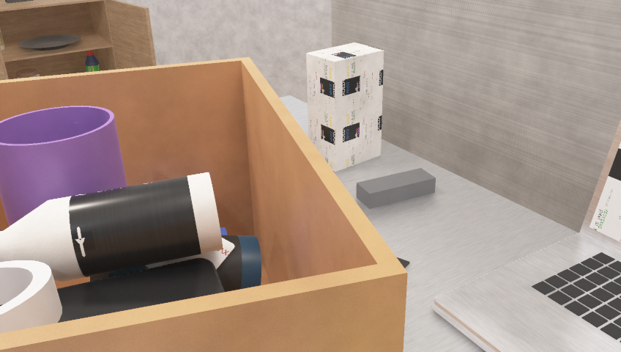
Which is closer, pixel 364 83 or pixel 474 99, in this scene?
pixel 364 83

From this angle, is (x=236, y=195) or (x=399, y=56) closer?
(x=236, y=195)

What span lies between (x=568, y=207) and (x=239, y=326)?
0.71m

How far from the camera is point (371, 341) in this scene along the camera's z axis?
27.5 centimetres

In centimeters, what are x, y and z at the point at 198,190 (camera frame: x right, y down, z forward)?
(-7.5, 0.9, 39.3)

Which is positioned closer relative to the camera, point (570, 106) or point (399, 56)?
point (570, 106)

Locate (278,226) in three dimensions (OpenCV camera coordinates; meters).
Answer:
(-0.028, 0.045, 0.519)

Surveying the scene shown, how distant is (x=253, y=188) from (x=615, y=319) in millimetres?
375

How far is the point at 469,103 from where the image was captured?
946 mm

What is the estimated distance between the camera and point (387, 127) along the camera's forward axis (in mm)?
1142

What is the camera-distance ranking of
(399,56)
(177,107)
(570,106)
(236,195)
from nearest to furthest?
(177,107)
(236,195)
(570,106)
(399,56)

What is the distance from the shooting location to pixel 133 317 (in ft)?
0.79

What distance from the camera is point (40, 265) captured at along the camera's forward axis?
349mm

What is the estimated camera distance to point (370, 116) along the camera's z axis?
874mm

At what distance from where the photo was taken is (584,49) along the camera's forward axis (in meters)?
0.76

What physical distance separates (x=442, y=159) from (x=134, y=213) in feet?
2.43

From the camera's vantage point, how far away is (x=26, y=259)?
1.224ft

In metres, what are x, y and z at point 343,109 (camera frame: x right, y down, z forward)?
(0.047, -0.094, 0.835)

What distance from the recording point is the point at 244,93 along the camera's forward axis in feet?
2.00

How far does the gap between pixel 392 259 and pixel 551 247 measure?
446 mm

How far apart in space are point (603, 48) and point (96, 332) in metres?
0.71

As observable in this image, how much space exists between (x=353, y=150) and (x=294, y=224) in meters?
0.44

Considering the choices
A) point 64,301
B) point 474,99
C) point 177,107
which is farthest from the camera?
point 474,99
